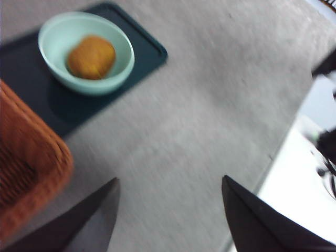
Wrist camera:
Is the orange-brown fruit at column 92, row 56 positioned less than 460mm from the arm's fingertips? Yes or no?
yes
